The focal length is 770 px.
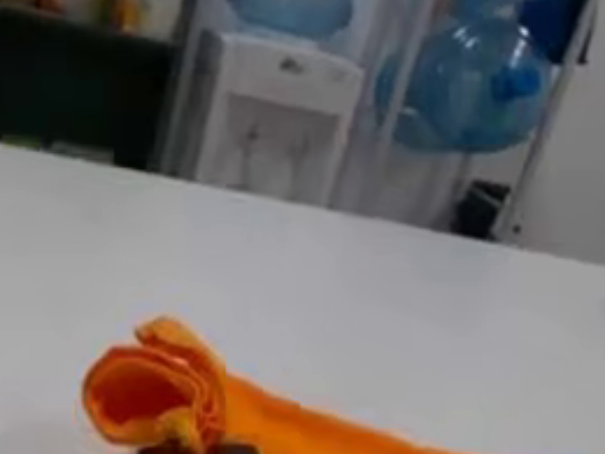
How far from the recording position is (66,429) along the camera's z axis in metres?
0.274

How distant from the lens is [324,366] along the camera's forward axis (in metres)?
0.398

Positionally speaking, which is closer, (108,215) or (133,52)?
(108,215)

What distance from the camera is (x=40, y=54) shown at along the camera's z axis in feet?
5.645

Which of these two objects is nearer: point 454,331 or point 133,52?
point 454,331

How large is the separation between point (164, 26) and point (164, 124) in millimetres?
279

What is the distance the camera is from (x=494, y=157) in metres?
2.091

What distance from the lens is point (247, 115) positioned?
5.042 feet

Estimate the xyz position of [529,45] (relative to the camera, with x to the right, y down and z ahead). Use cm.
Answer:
(45.1, -36.8, 171.9)

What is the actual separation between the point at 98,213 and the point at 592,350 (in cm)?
34.3

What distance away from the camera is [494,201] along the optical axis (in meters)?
1.945

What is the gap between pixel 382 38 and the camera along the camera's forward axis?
1.848 m

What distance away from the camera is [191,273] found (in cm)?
46.7

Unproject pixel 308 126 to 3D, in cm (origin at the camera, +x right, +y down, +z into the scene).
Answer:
(0.4, -19.8, 158.4)

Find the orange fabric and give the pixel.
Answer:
[157,392]

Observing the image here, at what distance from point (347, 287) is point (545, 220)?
5.858 ft

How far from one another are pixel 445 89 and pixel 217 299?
1.272 meters

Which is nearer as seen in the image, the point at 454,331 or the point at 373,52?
the point at 454,331
